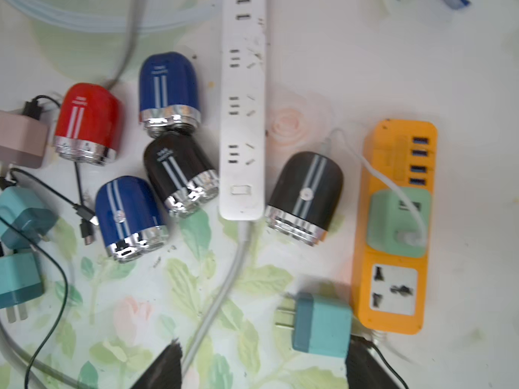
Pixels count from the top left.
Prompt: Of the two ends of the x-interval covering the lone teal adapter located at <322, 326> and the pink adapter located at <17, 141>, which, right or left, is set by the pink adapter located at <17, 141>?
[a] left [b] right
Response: a

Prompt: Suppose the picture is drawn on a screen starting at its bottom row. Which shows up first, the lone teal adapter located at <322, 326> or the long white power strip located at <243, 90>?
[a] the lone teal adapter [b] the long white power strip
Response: a

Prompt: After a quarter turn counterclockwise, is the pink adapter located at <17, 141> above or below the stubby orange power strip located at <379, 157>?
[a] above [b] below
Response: b

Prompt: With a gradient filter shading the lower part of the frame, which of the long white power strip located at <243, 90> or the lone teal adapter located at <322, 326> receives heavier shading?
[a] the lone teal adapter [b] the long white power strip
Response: a

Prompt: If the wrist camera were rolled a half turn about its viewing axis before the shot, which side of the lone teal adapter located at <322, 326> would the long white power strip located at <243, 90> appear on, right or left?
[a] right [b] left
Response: a

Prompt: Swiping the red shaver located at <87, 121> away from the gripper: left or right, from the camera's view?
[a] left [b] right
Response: a

